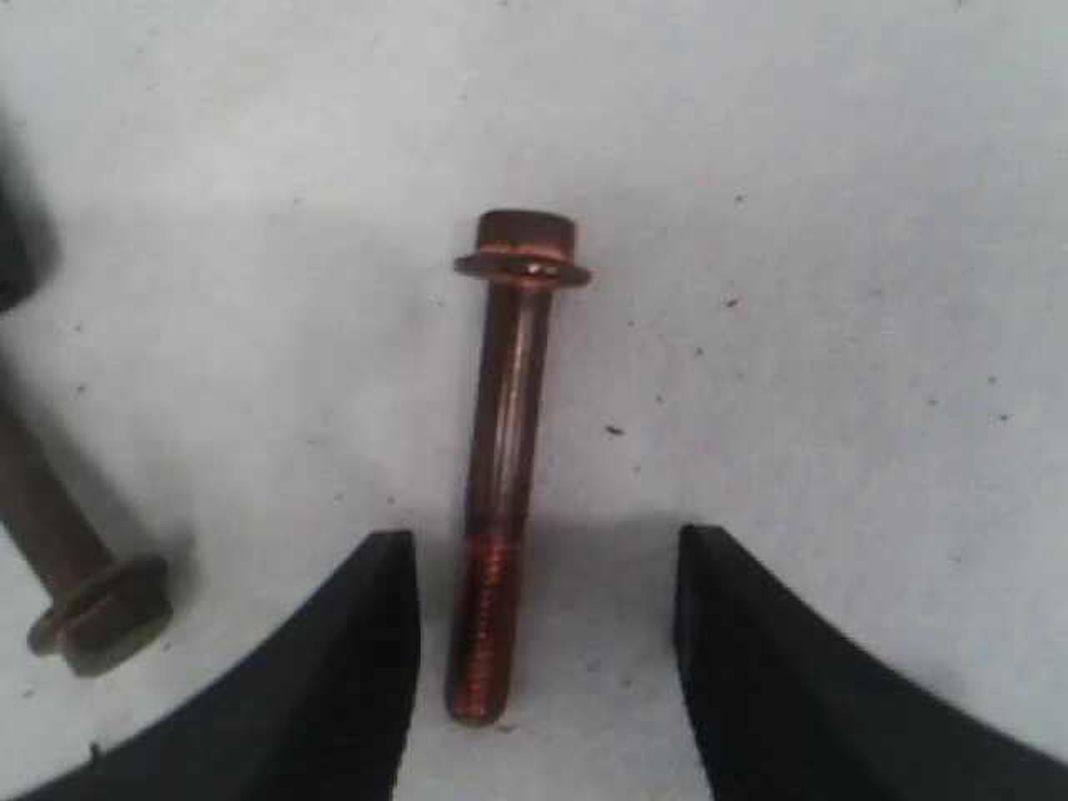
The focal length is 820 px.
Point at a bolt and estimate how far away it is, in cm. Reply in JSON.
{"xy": [509, 469], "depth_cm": 12.6}
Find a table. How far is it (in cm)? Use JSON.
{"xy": [835, 251], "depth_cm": 13.6}
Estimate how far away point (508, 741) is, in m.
0.13
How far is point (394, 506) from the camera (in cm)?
13.8
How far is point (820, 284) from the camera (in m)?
0.14
